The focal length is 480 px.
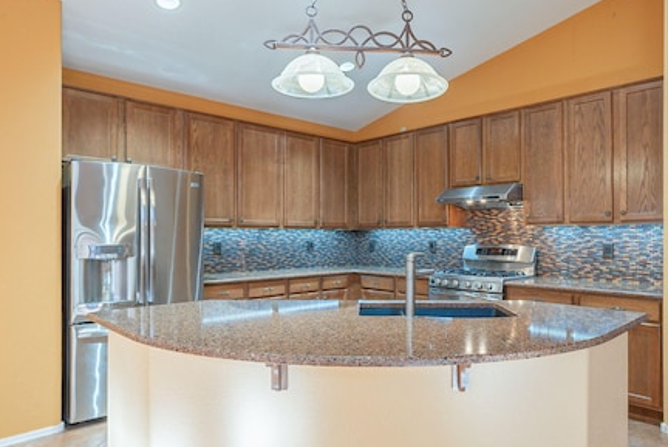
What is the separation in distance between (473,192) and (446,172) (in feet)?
1.63

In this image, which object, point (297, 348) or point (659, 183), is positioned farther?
point (659, 183)

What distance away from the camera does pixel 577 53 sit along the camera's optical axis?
13.1 feet

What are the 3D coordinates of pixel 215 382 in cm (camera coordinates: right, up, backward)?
(-46, -63, -191)

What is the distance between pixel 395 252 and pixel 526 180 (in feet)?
6.29

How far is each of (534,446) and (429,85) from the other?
63.9 inches

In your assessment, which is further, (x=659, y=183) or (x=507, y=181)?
(x=507, y=181)

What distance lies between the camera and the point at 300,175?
17.1ft

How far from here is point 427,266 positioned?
5.31 m

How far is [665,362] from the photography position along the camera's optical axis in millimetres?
2919

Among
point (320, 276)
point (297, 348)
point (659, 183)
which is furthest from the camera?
point (320, 276)

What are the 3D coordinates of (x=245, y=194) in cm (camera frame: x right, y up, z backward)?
(-85, 28, -476)

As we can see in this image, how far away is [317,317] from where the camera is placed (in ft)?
6.90

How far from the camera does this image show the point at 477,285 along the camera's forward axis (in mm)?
4037

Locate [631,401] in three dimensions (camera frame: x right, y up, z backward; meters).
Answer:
(2.10, -1.25, -3.18)

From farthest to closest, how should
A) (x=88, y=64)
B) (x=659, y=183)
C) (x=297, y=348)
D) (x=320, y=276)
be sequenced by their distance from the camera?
(x=320, y=276) → (x=88, y=64) → (x=659, y=183) → (x=297, y=348)

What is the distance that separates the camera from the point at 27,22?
321 cm

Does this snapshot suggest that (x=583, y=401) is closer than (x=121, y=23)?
Yes

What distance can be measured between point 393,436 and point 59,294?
2544 millimetres

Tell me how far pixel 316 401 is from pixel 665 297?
8.12 ft

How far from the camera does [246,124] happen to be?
15.8 ft

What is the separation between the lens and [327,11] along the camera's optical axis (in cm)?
358

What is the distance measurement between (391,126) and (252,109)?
1.56 m
